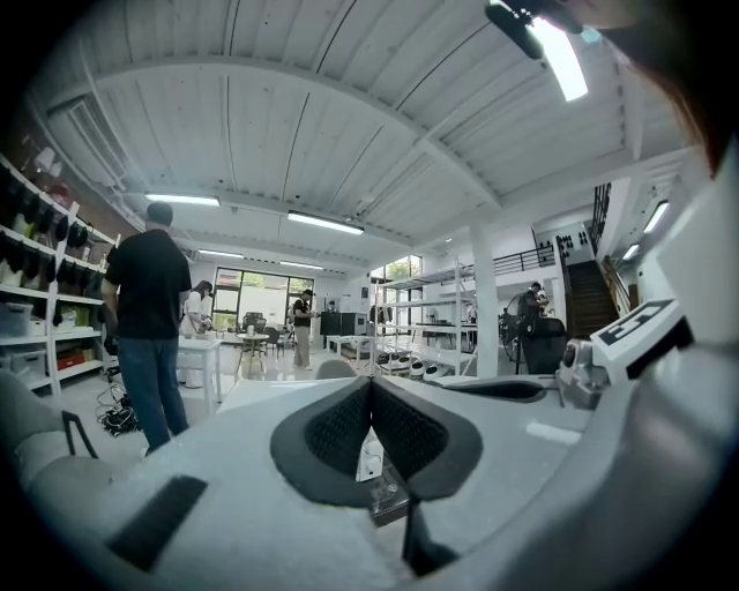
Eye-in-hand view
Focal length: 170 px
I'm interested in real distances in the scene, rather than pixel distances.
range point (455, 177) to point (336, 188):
1.62 m
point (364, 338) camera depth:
3.28 m
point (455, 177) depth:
1.90 m
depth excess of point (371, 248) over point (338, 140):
2.87 m
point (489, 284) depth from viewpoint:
2.23 m
